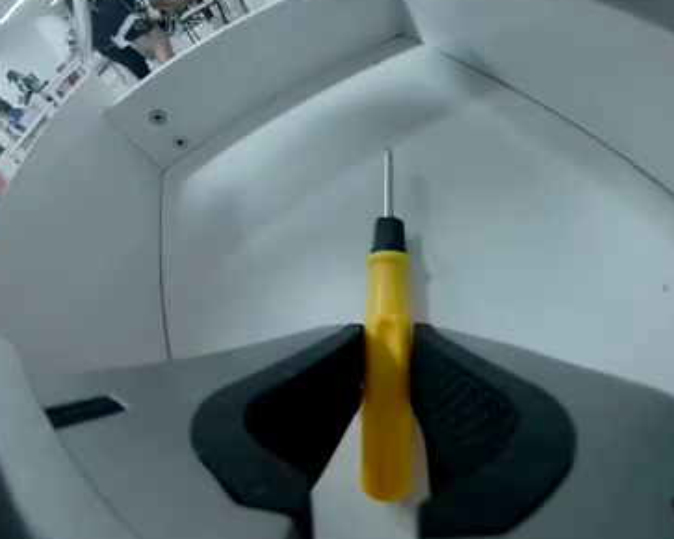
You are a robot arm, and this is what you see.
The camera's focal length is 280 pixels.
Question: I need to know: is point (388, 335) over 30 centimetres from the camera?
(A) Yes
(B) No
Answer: B

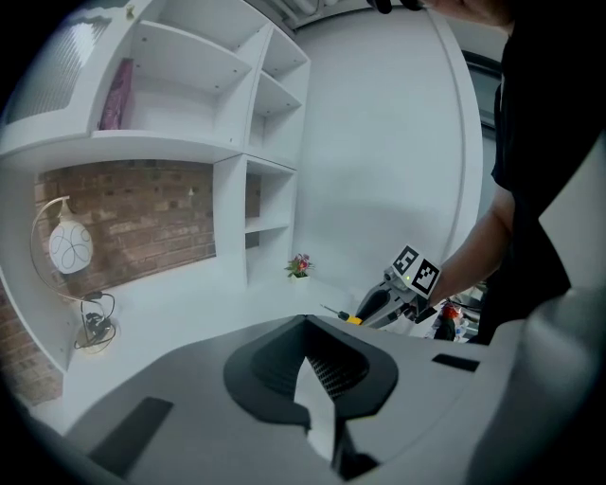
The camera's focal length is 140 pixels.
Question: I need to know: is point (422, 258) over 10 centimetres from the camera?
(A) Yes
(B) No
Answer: A

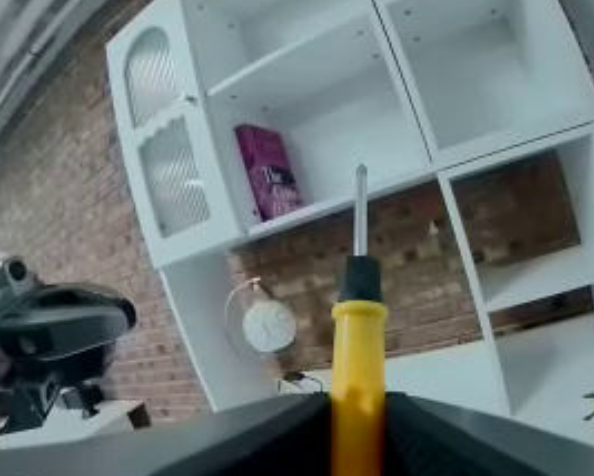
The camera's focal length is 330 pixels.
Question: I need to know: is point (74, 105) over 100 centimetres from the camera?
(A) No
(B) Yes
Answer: B

